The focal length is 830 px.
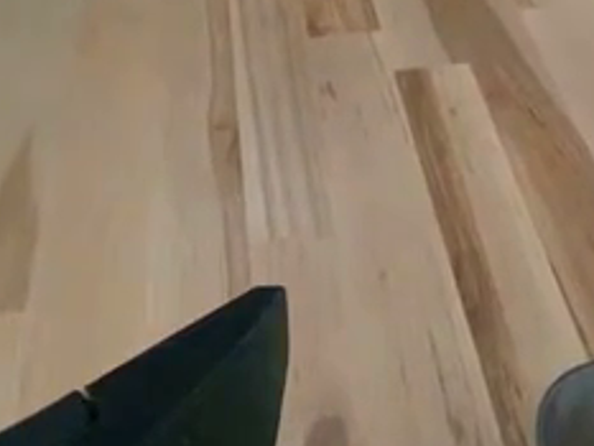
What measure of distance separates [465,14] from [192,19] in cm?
16.6

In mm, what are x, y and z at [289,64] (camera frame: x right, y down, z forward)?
(-3, -90, 473)

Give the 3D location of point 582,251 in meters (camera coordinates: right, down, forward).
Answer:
(0.131, 0.013, 0.363)

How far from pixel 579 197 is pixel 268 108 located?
171 millimetres

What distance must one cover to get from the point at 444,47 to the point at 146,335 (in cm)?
24.0

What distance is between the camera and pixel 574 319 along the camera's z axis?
1.114ft

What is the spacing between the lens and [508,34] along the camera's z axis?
0.48 metres

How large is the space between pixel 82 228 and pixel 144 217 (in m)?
0.03

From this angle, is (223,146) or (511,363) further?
(223,146)

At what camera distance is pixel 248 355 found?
9.0cm

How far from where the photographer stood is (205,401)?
3.12 inches

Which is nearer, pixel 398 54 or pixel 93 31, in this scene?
pixel 398 54

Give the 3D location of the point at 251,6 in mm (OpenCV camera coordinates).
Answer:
(-27, -134, 515)

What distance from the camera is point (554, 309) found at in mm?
344

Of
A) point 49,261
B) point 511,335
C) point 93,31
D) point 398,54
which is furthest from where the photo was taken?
point 93,31

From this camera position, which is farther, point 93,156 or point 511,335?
point 93,156

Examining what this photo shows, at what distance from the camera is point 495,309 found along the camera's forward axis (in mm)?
347

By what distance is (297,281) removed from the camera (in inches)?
14.50

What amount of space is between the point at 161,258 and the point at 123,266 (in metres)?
0.02

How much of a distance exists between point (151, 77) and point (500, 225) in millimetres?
214

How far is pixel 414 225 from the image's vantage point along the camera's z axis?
1.258 ft

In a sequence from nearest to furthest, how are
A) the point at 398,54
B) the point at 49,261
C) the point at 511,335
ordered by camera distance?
1. the point at 511,335
2. the point at 49,261
3. the point at 398,54

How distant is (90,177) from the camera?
16.65 inches
